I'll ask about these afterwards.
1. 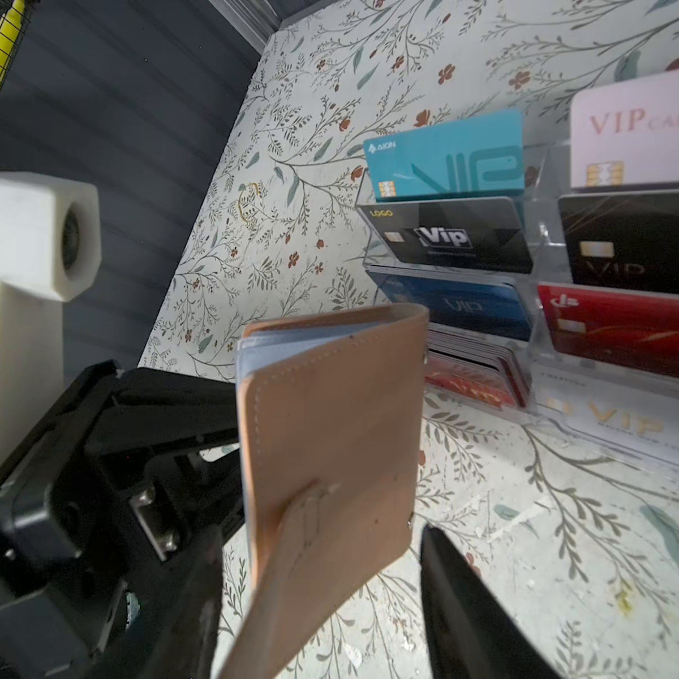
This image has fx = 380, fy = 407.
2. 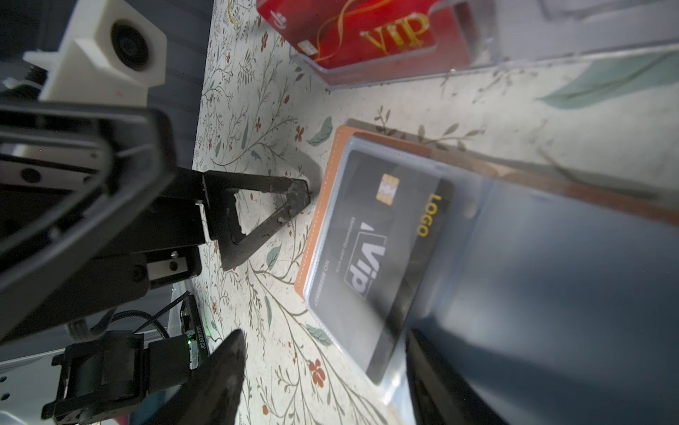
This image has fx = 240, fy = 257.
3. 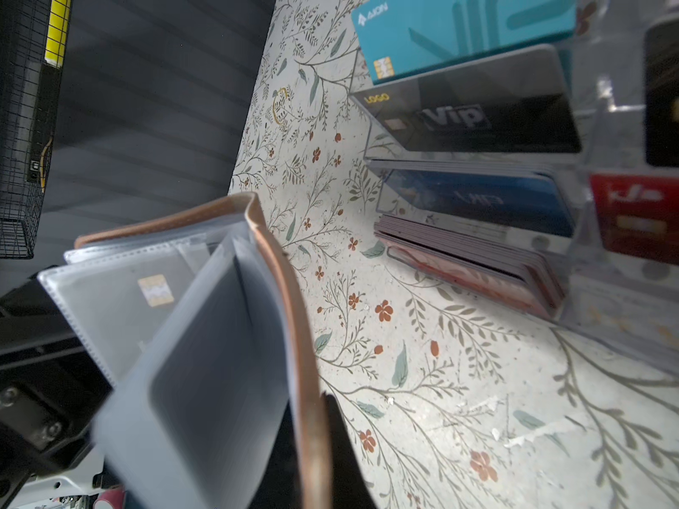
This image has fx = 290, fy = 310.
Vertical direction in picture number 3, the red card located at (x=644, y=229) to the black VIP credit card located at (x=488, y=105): up.
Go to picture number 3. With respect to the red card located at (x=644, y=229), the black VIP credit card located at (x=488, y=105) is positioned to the left in the frame.
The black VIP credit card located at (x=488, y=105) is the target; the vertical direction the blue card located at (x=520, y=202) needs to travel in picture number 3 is up.
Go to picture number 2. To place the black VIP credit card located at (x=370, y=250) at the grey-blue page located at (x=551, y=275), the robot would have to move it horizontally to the right in the image.
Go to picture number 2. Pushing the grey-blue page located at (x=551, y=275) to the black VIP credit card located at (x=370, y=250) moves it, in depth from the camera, farther
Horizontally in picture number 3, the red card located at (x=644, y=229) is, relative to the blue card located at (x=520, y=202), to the right.
